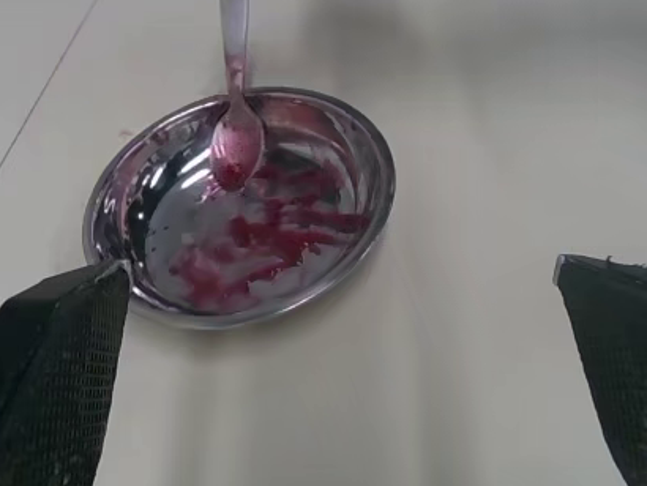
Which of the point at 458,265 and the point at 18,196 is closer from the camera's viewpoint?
the point at 458,265

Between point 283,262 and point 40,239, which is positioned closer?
point 283,262

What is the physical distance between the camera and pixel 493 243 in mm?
264

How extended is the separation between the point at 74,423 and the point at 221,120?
24.8 centimetres

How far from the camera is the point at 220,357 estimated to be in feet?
0.83

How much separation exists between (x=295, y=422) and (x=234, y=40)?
18.6 cm

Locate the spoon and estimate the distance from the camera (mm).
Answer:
(234, 125), 307 mm

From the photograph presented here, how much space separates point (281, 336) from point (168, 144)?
116mm

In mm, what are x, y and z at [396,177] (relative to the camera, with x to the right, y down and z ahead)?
(34, -31, 295)

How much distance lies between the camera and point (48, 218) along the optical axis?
32.2cm

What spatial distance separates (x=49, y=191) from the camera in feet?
1.10

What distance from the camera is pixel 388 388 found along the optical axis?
23.3cm

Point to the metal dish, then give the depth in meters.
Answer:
[341, 235], 0.271 meters

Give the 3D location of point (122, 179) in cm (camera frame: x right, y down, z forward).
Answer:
(-9.5, -3.0, 29.3)

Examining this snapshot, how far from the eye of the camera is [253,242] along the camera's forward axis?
0.913 ft

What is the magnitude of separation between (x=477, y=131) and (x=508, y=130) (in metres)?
0.01

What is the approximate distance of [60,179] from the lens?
0.34m

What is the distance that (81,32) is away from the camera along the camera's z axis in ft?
1.44

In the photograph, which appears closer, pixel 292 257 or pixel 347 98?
pixel 292 257
